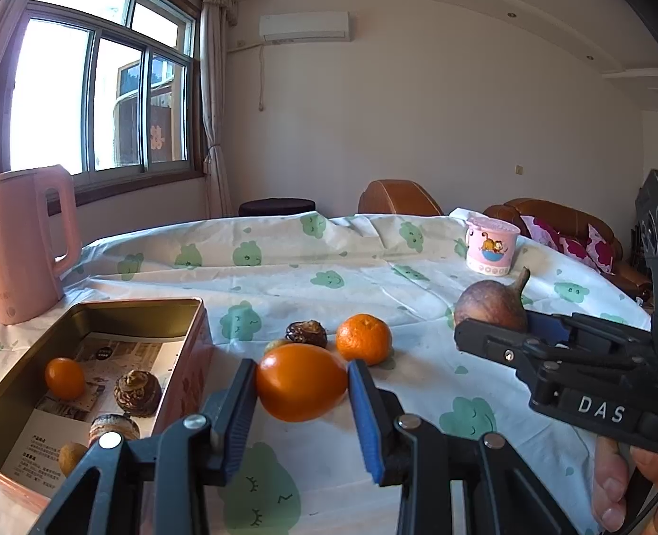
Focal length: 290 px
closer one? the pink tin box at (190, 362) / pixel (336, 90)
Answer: The pink tin box at (190, 362).
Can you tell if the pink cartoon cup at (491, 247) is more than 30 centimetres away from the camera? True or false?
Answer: True.
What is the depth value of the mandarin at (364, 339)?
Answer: ~21.7 centimetres.
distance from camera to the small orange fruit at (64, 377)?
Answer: ~13.6 centimetres.
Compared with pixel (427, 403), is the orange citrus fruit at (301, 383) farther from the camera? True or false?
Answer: False.
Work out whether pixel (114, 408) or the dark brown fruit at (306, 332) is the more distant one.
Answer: The dark brown fruit at (306, 332).
